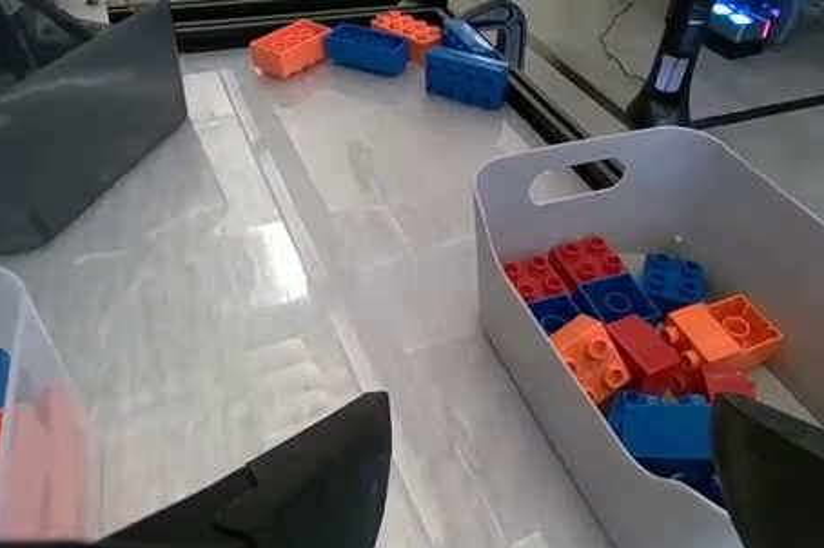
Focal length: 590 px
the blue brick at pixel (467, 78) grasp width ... 3cm
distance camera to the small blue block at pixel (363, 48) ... 48cm
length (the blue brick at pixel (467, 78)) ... 7cm
